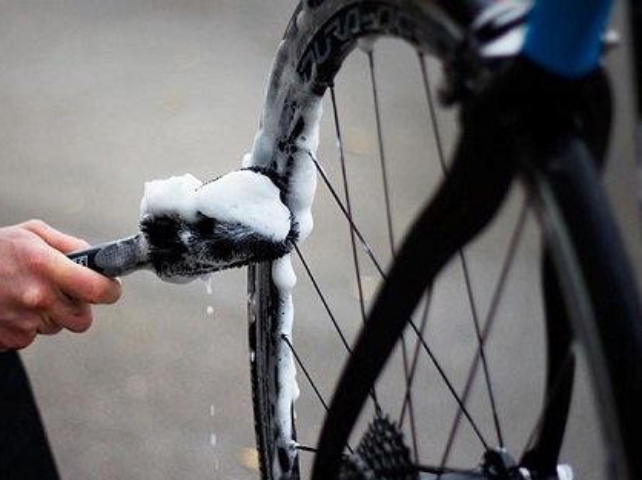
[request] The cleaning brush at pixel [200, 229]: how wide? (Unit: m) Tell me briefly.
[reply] That'd be about 0.07m.
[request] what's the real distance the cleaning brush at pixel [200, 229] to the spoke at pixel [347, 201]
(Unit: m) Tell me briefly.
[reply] Somewhere around 0.16m.
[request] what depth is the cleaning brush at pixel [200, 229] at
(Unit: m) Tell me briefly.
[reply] It's about 1.40m away.
